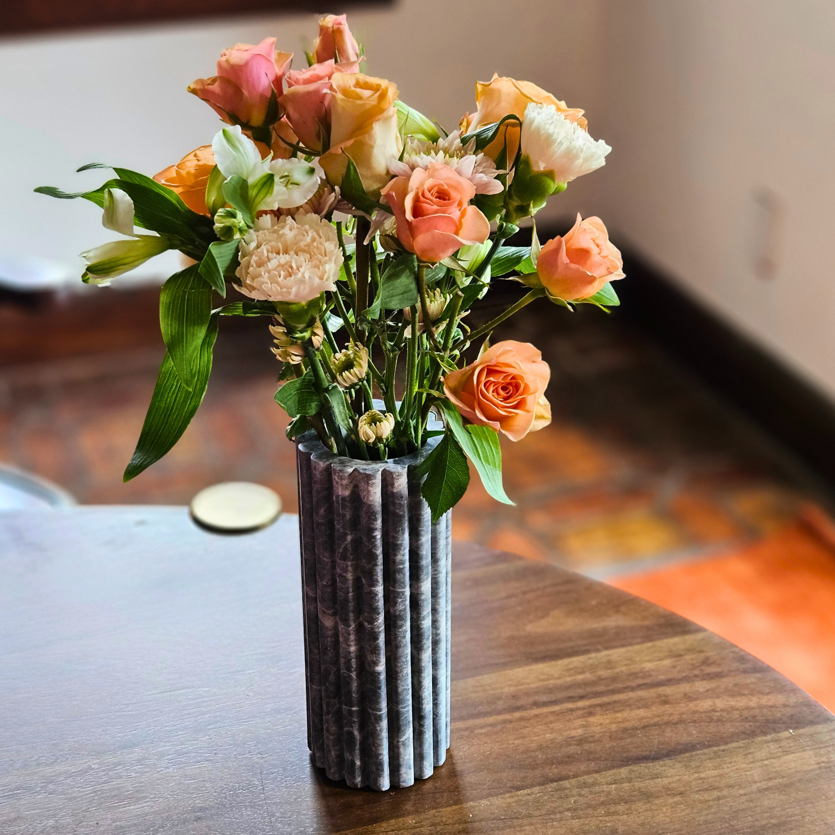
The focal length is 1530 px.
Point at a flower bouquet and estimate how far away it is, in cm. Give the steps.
Position in the image: (363, 342)
Endpoints: (340, 21), (398, 780)
Size in pixels = √((398 - 340)² + (780 - 21)²) = 761 px
Real size ≈ 42.5 cm
Depth = focal length · real size / size in pixels = 1530 · 42.5 / 761 = 85.4 cm
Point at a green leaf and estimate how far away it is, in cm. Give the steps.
Position in the image: (171, 406)
Endpoints: (129, 480), (216, 316)
Size in pixels = √((216 - 129)² + (480 - 316)²) = 186 px
Real size ≈ 10.4 cm
Depth = focal length · real size / size in pixels = 1530 · 10.4 / 186 = 85.5 cm
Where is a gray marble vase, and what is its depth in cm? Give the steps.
Position in the image: (374, 618)
Endpoints: (361, 462), (386, 788)
Size in pixels = √((386 - 361)² + (788 - 462)²) = 327 px
Real size ≈ 19.8 cm
Depth = focal length · real size / size in pixels = 1530 · 19.8 / 327 = 92.6 cm
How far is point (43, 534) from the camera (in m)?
1.239
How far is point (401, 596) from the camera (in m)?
0.915
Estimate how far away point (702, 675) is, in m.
1.092
